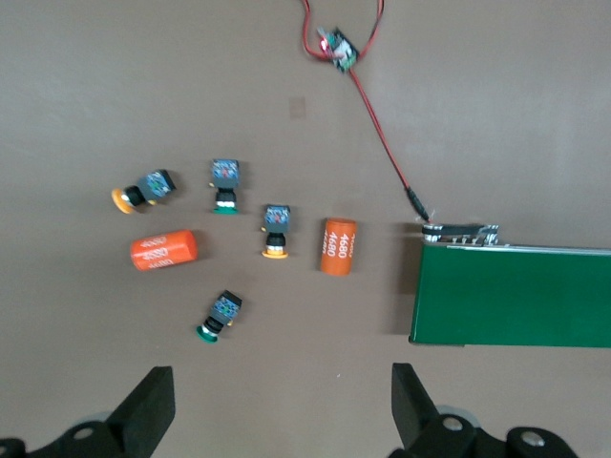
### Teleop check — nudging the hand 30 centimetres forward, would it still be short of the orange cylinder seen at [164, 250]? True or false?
true

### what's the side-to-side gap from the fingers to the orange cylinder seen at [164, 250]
left by 194 millimetres

